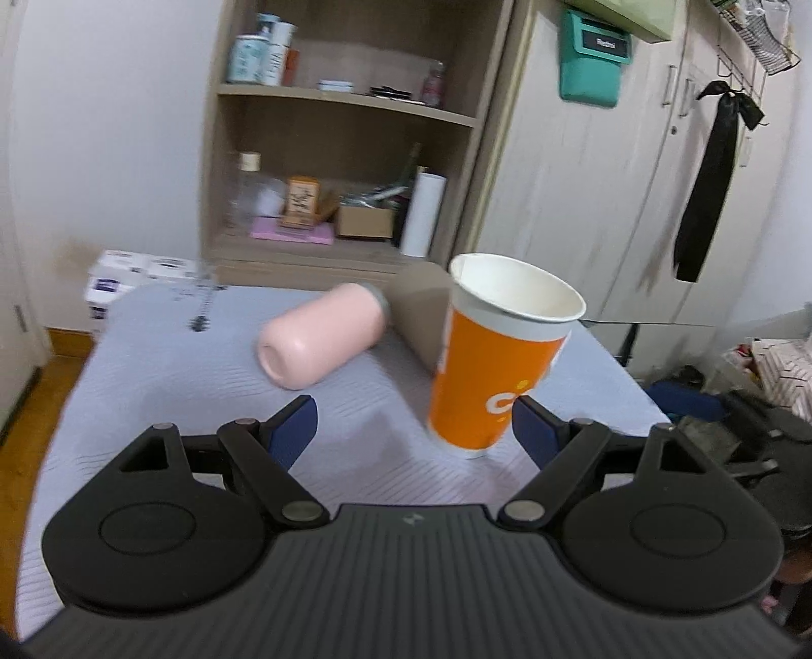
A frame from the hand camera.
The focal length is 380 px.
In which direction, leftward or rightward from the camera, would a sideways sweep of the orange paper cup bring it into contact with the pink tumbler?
leftward
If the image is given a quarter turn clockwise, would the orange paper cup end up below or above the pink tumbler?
below
